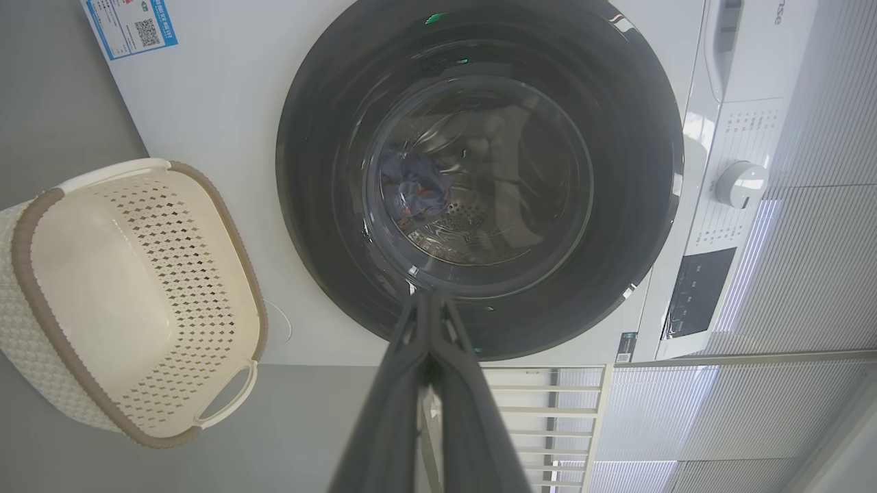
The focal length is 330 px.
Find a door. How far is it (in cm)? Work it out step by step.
Location: (636, 123)
Edges: (277, 180), (672, 180)
Span in the image = 672 - 277 = 395 px
Physical span ~ 44.0 cm
Distance from the camera = focal length * physical span / span in the image = 330 * 44.0 / 395 = 36.8 cm
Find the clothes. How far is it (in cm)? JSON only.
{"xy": [415, 196], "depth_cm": 50.7}
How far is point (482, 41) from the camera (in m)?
0.328
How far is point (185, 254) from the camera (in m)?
0.446
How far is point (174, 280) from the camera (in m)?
0.459
